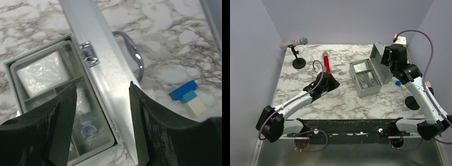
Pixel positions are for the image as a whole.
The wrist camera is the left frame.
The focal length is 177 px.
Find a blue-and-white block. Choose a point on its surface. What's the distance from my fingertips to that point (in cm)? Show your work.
Where the fingertips would meet: at (102, 89), depth ≈ 14.9 cm
Blue-and-white block: at (186, 97), depth ≈ 42.8 cm
Forward = object depth - fingertip depth = 42.8 - 14.9 = 27.9 cm
Right of the fingertips ≈ 19.3 cm
Down from the fingertips ≈ 5.7 cm
Straight-line distance = sqrt(forward^2 + right^2 + down^2) = sqrt(27.9^2 + 19.3^2 + 5.7^2) = 34.4 cm
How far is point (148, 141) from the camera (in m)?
0.080
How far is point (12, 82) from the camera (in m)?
0.362
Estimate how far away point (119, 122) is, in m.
0.181
